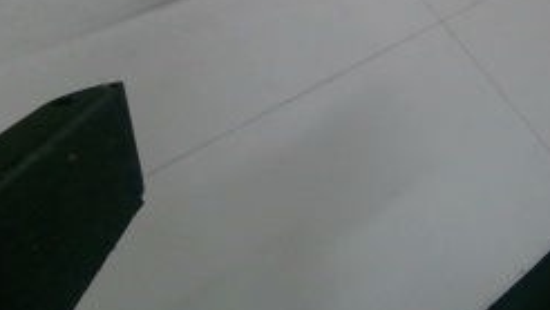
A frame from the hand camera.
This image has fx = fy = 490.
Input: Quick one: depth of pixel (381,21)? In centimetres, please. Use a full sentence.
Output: Pixel (381,21) sits 21.4 centimetres from the camera.
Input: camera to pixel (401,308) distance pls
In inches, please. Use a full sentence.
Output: The range from the camera to pixel (401,308) is 6.6 inches.
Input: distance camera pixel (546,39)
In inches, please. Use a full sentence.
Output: From the lens, pixel (546,39) is about 8.8 inches away.
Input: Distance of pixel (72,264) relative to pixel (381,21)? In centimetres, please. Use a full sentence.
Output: Between pixel (381,21) and pixel (72,264), the distance is 17.7 centimetres.
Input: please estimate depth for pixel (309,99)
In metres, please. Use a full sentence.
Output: The distance from the camera to pixel (309,99) is 0.195 metres.
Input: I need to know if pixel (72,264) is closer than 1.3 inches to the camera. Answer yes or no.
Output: no
